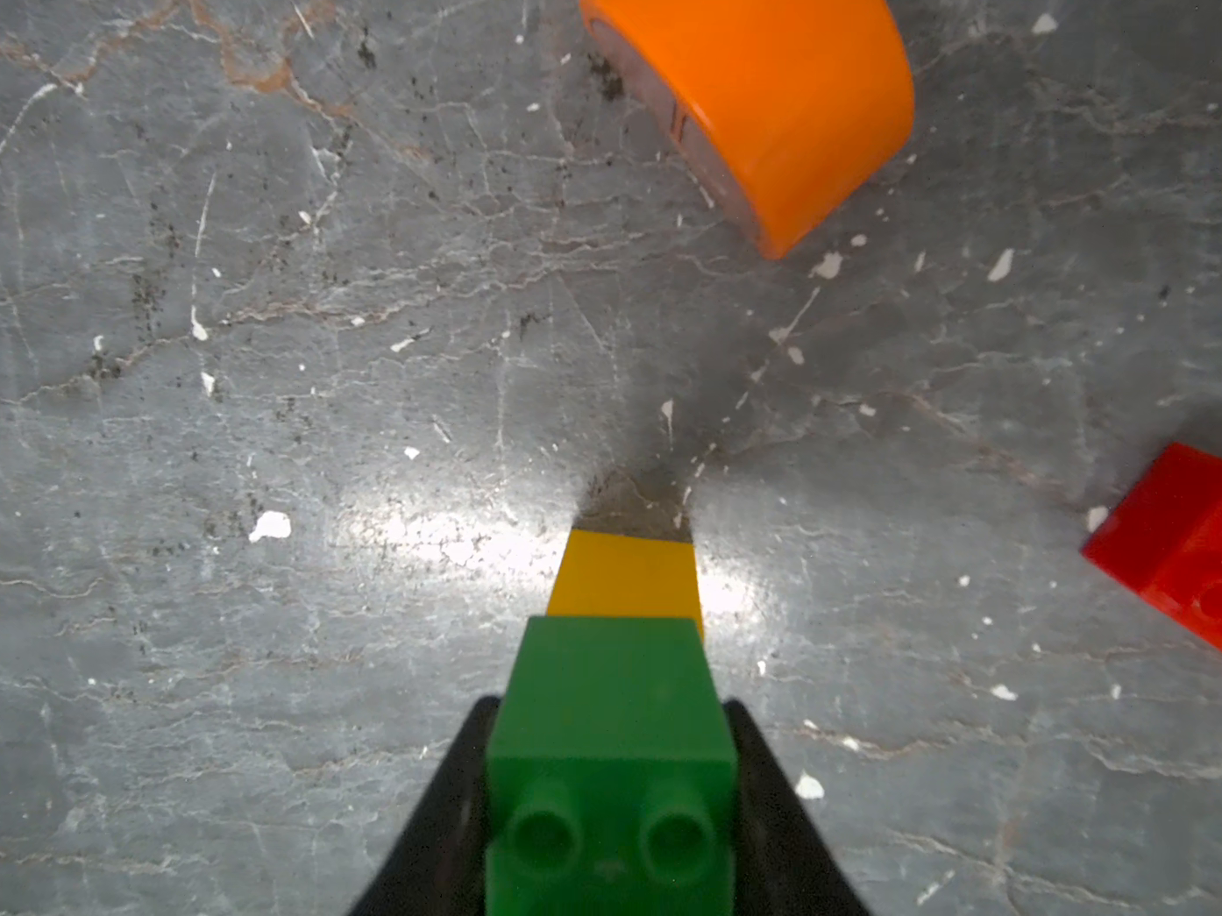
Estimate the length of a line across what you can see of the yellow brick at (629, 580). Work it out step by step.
True span: about 3.2 cm
Edges: (558, 569), (699, 591)
Apparent span = sqrt((699 - 558)^2 + (591 - 569)^2) = 143 px
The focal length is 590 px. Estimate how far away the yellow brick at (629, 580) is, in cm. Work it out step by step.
Depth = focal length * true span / apparent span = 590 * 3.2 / 143 = 13.2 cm
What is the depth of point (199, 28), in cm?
13.4
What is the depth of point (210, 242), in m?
0.144
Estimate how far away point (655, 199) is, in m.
0.134
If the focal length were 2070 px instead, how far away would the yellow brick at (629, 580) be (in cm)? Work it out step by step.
Depth = focal length * true span / apparent span = 2070 * 3.2 / 143 = 46.3 cm
